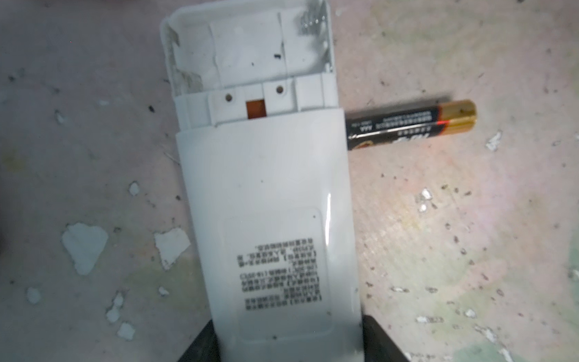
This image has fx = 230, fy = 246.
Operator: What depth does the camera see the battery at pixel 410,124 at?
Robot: Approx. 7.8 centimeters.
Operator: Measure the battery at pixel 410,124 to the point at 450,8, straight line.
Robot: Approx. 3.8 centimeters.
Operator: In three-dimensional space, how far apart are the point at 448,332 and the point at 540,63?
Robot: Approx. 9.8 centimeters.
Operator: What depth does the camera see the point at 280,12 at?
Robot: Approx. 7.3 centimeters.
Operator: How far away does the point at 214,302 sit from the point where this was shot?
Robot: Approx. 7.4 centimeters.
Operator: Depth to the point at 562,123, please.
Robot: Approx. 8.3 centimeters.
